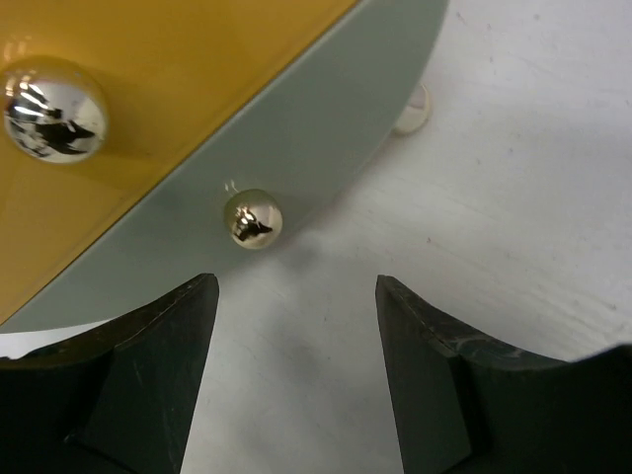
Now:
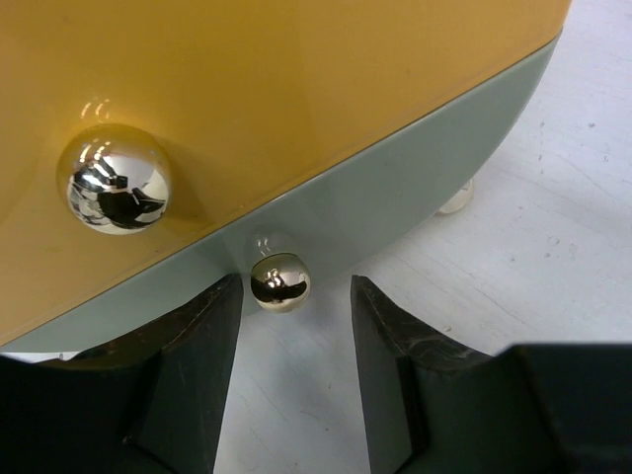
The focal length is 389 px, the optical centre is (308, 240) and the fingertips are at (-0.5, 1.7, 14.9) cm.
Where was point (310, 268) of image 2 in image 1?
[279, 203]
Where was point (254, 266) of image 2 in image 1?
[225, 206]
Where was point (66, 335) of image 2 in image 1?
[55, 310]
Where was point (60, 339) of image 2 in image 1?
[50, 315]
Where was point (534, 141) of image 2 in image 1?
[482, 44]
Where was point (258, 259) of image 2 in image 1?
[227, 198]
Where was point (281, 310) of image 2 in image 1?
[256, 243]
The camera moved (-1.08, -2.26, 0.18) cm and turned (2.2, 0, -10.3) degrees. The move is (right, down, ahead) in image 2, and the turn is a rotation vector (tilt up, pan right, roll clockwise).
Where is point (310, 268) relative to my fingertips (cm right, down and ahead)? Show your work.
Match in image 1: (279, 203)
Lens distortion: small
Without the rotation = (279, 203) rotated by (-2.2, 0, 10.3) degrees = (285, 213)
Shift in y = 213 - 268 = -55 px
Pixels from centre = 213 - 240 = -27 px
Depth = (focal length * move down - pixels from centre * move ahead) / shift = (389 * (-2.26) - (-27) * 0.18) / (-55) = (-879.14 - (-4.86)) / (-55) = -874.28 / (-55) = 15.9 cm
Right of the camera = (x - centre x) * depth / focal length = (310 - 308) * 15.9 / 389 = 0.1 cm
Down from the camera = (y - centre y) * depth / focal length = (268 - 240) * 15.9 / 389 = 1.1 cm
From the fingertips = (right, down, depth) - fingertips = (0.1, 1.1, 15.9) - (-0.5, 1.7, 14.9) = (0.6, -0.6, 1.0) cm
Between the fingers? maybe
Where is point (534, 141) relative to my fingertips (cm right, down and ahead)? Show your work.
Match in image 1: (482, 44)
Lens distortion: small
Without the rotation = (482, 44) rotated by (-2.2, 0, 10.3) degrees = (509, 96)
Shift in y = 96 - 141 = -45 px
Pixels from centre = 96 - 240 = -144 px
Depth = (focal length * move down - pixels from centre * move ahead) / shift = (389 * (-2.26) - (-144) * 0.18) / (-45) = (-879.14 - (-25.92)) / (-45) = -853.22 / (-45) = 19.0 cm
Right of the camera ≈ 11.2 cm
Down from the camera ≈ -4.9 cm
From the fingertips = (right, down, depth) - fingertips = (11.2, -4.9, 19.0) - (-0.5, 1.7, 14.9) = (11.7, -6.6, 4.1) cm
Between the fingers? no
